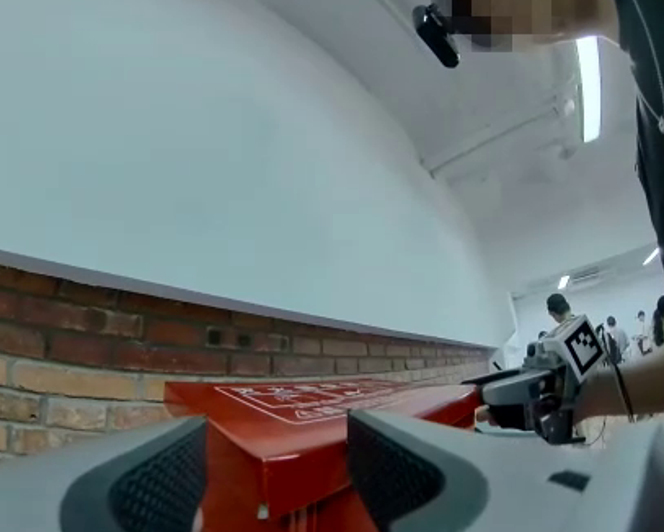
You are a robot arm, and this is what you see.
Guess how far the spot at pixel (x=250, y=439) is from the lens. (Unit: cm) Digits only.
8.3
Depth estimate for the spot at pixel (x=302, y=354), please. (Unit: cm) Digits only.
64.9
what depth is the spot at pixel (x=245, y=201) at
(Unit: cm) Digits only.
49.9
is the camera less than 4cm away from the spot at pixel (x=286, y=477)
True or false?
false
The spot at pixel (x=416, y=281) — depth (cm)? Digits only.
109.2
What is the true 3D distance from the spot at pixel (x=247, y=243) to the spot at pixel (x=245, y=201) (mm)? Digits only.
101
